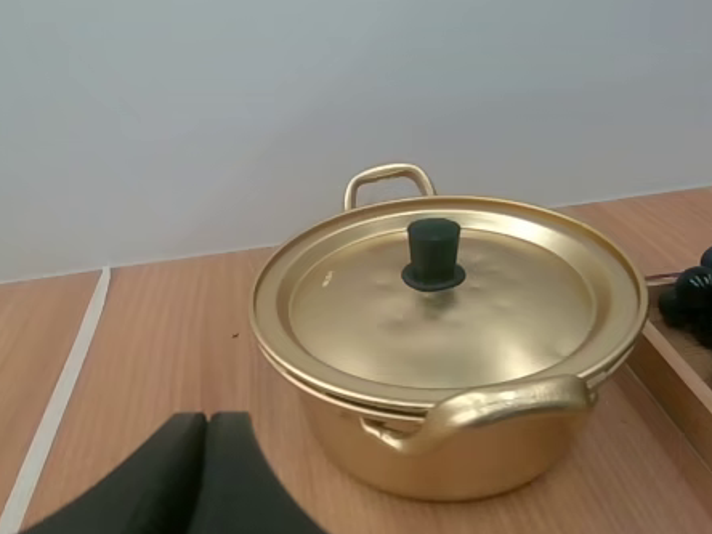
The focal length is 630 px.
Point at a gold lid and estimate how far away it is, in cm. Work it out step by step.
Position in the image: (550, 303)
Edges: (277, 252), (621, 361)
Size in pixels = sqrt((621 - 277)**2 + (361 - 252)**2) = 361 px
Real size ~ 16.6 cm
Depth = focal length * real size / size in pixels = 630 * 16.6 / 361 = 29.0 cm
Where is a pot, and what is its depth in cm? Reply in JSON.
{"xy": [451, 332], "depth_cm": 24.8}
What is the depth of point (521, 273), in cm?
28.7
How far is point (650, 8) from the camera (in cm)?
41.3
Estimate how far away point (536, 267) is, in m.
0.292
